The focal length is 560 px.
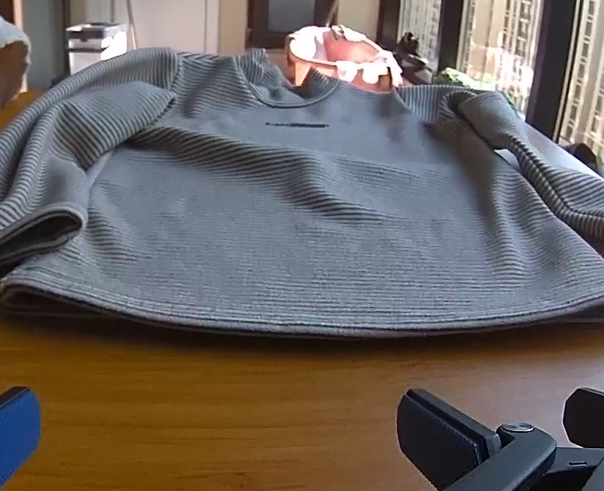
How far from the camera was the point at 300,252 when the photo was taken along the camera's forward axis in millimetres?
302

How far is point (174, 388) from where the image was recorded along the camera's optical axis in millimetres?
213

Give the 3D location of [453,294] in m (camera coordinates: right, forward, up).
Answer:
(0.079, 0.282, -0.024)

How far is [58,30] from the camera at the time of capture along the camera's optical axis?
87.90 inches

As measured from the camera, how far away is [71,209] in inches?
10.11

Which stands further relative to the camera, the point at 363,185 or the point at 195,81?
the point at 195,81

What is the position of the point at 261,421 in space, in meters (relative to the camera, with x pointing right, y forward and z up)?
(-0.014, 0.203, -0.066)

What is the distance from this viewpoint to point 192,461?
18.3 cm

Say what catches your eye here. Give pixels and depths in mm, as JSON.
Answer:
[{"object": "table", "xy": [141, 407], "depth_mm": 201}, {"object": "sweater", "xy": [275, 213], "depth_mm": 338}]

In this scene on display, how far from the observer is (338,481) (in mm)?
182

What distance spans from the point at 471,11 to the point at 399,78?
42.6cm

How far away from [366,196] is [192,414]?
0.21 metres

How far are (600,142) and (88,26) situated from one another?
1.82 metres

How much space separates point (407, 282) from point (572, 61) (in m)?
1.42

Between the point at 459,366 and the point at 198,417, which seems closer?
the point at 198,417

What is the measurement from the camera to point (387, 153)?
1.484 feet

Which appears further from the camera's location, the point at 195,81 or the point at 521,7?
the point at 521,7

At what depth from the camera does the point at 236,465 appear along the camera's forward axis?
0.18m
